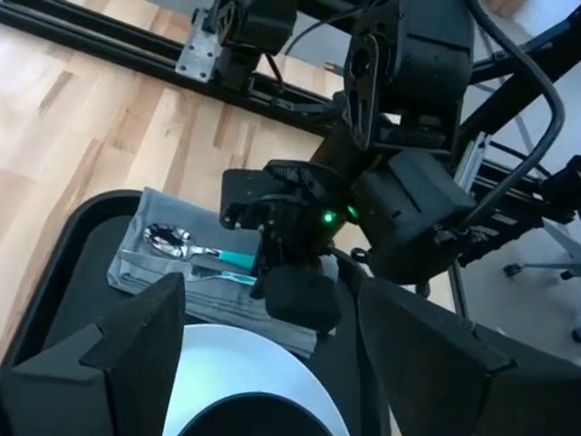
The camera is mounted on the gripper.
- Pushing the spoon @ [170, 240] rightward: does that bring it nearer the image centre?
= yes
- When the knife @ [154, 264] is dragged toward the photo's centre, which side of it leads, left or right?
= right
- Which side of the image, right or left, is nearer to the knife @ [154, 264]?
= left
